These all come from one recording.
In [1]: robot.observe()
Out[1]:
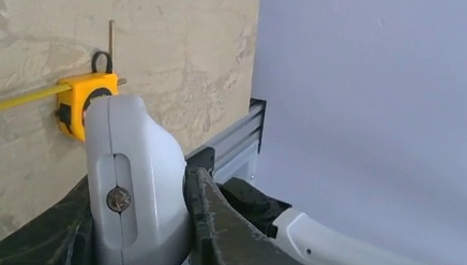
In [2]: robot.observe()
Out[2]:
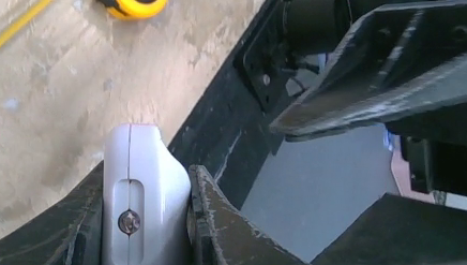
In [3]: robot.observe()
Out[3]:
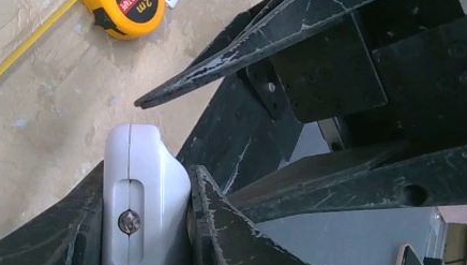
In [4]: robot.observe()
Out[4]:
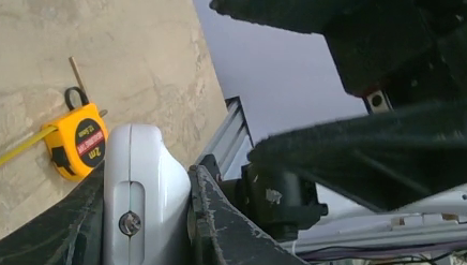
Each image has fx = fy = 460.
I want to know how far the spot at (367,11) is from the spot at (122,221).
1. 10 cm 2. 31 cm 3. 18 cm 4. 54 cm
3. 18 cm
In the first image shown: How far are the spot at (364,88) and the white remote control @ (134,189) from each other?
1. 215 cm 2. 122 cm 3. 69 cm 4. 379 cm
3. 69 cm
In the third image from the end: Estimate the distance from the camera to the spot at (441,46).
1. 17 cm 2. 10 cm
1. 17 cm
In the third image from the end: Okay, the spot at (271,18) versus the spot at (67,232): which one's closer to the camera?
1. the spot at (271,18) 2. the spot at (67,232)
2. the spot at (67,232)
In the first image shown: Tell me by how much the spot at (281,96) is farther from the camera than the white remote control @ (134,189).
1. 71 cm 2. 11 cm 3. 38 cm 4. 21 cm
1. 71 cm
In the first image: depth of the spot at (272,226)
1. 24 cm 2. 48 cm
2. 48 cm
